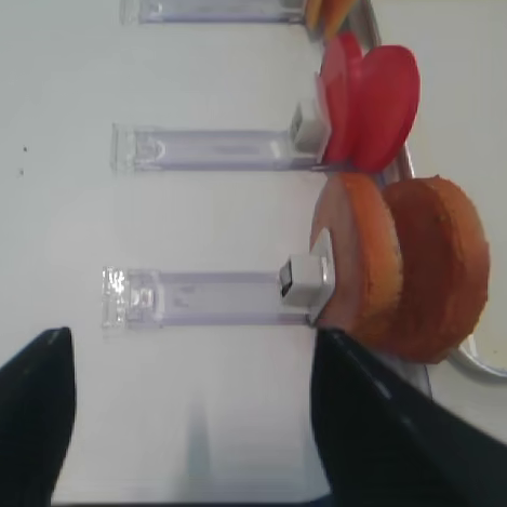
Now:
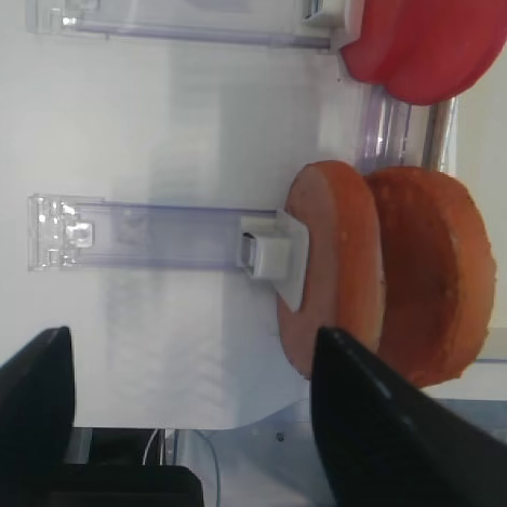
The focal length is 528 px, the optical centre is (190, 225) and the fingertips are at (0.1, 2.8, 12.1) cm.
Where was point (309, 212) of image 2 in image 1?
[329, 218]
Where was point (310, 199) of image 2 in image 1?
[329, 208]
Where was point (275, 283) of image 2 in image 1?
[311, 309]
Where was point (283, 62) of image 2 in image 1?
[286, 179]
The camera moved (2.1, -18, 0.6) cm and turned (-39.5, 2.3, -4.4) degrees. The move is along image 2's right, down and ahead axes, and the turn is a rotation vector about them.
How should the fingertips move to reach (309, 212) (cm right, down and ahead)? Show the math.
In image 1: (329, 218)
Lens distortion: small
With the camera's turn undone = (329, 218) rotated by (39.5, -2.3, 4.4) degrees = (361, -203)
Parallax in y = -203 − 212 = -415 px
Pixels from centre = -203 − 225 = -428 px
Depth = (focal length × move down − pixels from centre × move ahead) ÷ parallax = (528 × (-18) − (-428) × 0.6) ÷ (-415) = (-9504 − (-256.8)) ÷ (-415) = -9247.2 ÷ (-415) = 22.3 cm
Right of the camera = (x − centre x) × depth ÷ focal length = (309 − 190) × 22.3 ÷ 528 = 5.0 cm
Down from the camera = (y − centre y) × depth ÷ focal length = (212 − 225) × 22.3 ÷ 528 = -0.5 cm
From the fingertips = (right, down, depth) − fingertips = (5.0, -0.5, 22.3) − (0.1, 2.8, 12.1) = (4.9, -3.3, 10.2) cm
Between the fingers? no
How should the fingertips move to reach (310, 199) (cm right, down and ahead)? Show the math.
In image 1: (329, 208)
Lens distortion: small
With the camera's turn undone = (329, 208) rotated by (39.5, -2.3, 4.4) degrees = (364, -220)
Parallax in y = -220 − 199 = -419 px
Pixels from centre = -220 − 225 = -445 px
Depth = (focal length × move down − pixels from centre × move ahead) ÷ parallax = (528 × (-18) − (-445) × 0.6) ÷ (-419) = (-9504 − (-267)) ÷ (-419) = -9237 ÷ (-419) = 22.0 cm
Right of the camera = (x − centre x) × depth ÷ focal length = (310 − 190) × 22.0 ÷ 528 = 5.0 cm
Down from the camera = (y − centre y) × depth ÷ focal length = (199 − 225) × 22.0 ÷ 528 = -1.1 cm
From the fingertips = (right, down, depth) − fingertips = (5.0, -1.1, 22.0) − (0.1, 2.8, 12.1) = (4.9, -3.9, 9.9) cm
Between the fingers? no
